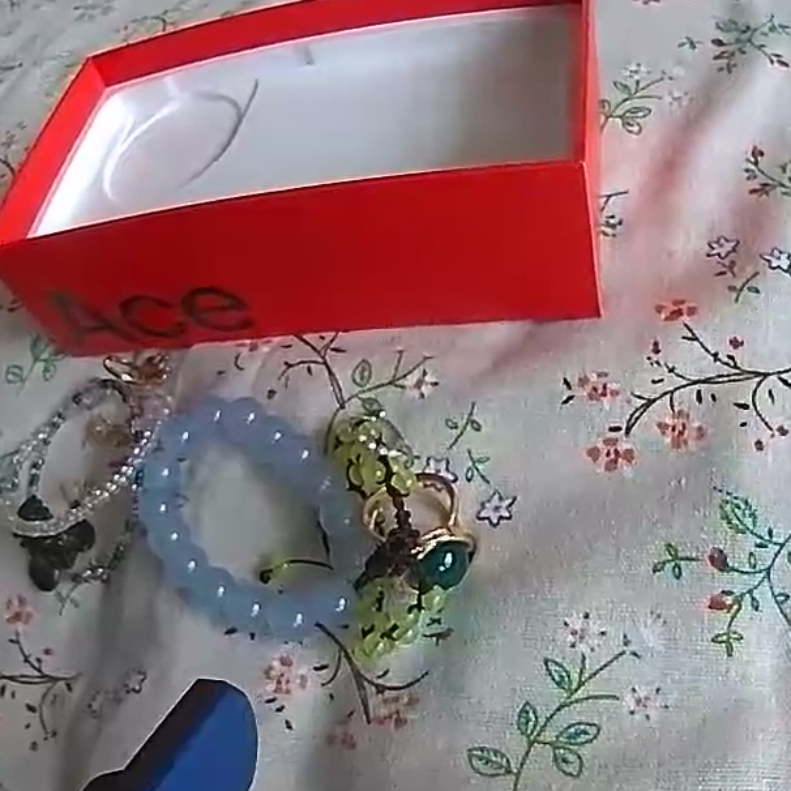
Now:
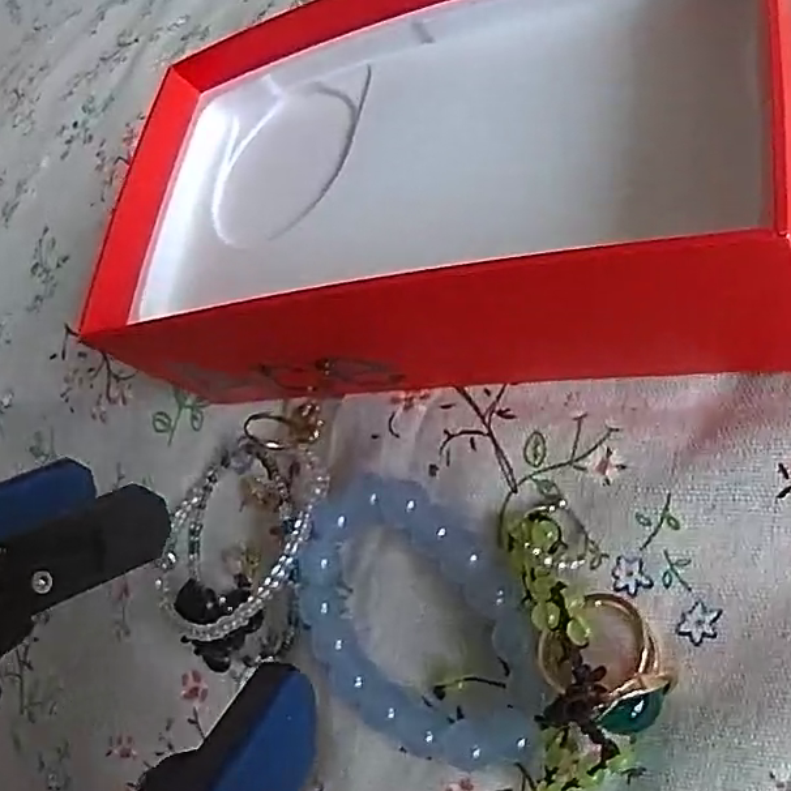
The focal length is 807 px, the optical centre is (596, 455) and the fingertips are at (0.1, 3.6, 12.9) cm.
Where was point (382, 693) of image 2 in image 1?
[212, 576]
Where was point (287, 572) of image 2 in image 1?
[129, 478]
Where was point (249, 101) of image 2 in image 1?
[149, 98]
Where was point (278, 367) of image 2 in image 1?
[148, 301]
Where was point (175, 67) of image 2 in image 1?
[91, 60]
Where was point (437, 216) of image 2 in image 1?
[305, 175]
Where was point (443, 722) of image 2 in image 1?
[267, 596]
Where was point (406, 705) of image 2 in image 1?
[233, 585]
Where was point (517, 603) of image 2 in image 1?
[341, 485]
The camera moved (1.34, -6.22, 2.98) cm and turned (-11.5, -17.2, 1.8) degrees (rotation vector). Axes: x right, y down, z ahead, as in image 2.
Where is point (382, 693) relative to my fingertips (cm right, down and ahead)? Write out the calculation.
Match in image 1: (212, 576)
Lens distortion: large, but it mostly cancels out here
Corrected for the turn = (212, 576) rotated by (11.5, 17.2, -1.8) degrees = (483, 416)
Parallax in y = 416 − 693 = -277 px
Pixels from centre = 416 − 455 = -39 px
Depth = (focal length × move down − pixels from centre × move ahead) ÷ parallax = (807 × (-6.22) − (-39) × 2.98) ÷ (-277) = (-5019.54 − (-116.22)) ÷ (-277) = -4903.32 ÷ (-277) = 17.7 cm
Right of the camera ≈ -5.0 cm
Down from the camera ≈ 5.5 cm
From the fingertips = (right, down, depth) − fingertips = (-5.0, 5.5, 17.7) − (0.1, 3.6, 12.9) = (-5.1, 1.9, 4.8) cm
Between the fingers? no
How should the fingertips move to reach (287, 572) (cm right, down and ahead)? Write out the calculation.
Match in image 1: (129, 478)
Lens distortion: large, but it mostly cancels out here
Corrected for the turn = (129, 478) rotated by (11.5, 17.2, -1.8) degrees = (407, 330)
Parallax in y = 330 − 572 = -242 px
Pixels from centre = 330 − 455 = -125 px
Depth = (focal length × move down − pixels from centre × move ahead) ÷ parallax = (807 × (-6.22) − (-125) × 2.98) ÷ (-242) = (-5019.54 − (-372.5)) ÷ (-242) = -4647.04 ÷ (-242) = 19.2 cm
Right of the camera ≈ -7.8 cm
Down from the camera ≈ 3.0 cm
From the fingertips = (right, down, depth) − fingertips = (-7.8, 3.0, 19.2) − (0.1, 3.6, 12.9) = (-7.9, -0.6, 6.3) cm
Between the fingers? no
